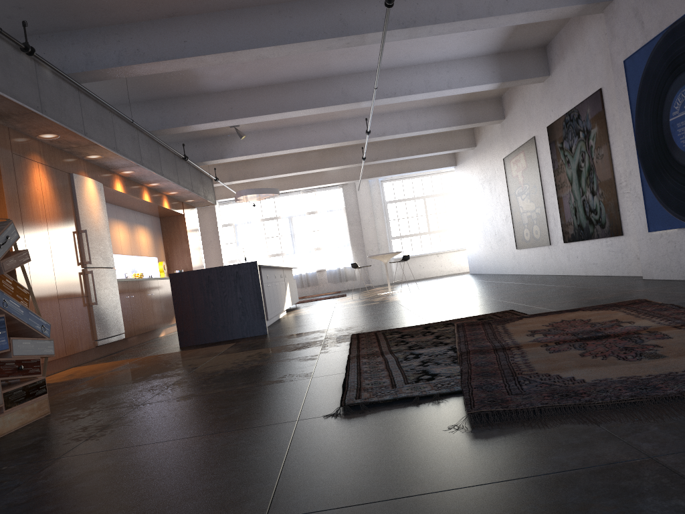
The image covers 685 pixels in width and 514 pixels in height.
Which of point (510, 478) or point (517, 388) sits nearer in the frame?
point (510, 478)

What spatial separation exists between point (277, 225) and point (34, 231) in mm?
14958

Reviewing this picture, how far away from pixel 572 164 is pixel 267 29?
542 centimetres

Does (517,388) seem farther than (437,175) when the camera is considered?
No

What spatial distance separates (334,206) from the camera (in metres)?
21.4

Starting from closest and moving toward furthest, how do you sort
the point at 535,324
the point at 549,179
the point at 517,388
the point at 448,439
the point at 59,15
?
1. the point at 448,439
2. the point at 517,388
3. the point at 535,324
4. the point at 59,15
5. the point at 549,179

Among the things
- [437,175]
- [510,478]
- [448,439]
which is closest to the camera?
[510,478]

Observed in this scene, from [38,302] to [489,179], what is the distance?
1129cm

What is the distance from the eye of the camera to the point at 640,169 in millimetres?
7210

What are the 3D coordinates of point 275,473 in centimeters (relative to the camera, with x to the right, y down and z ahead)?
(-32, 70, 203)

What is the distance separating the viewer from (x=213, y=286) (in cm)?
766

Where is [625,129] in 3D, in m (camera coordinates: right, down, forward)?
(3.24, -1.77, 7.46)

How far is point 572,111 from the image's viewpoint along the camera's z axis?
9462 millimetres

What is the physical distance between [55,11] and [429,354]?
5.77 m

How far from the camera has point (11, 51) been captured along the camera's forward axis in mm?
5670

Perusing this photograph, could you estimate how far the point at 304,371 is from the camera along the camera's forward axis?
417 centimetres

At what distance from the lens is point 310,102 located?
395 inches

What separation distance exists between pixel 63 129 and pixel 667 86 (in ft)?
22.0

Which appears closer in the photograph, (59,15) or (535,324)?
(535,324)

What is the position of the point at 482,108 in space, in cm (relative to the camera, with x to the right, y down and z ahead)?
(253, -357, 1308)

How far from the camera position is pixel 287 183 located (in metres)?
18.6

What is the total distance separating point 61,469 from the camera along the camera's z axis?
250 cm

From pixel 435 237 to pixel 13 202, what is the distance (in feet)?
55.1
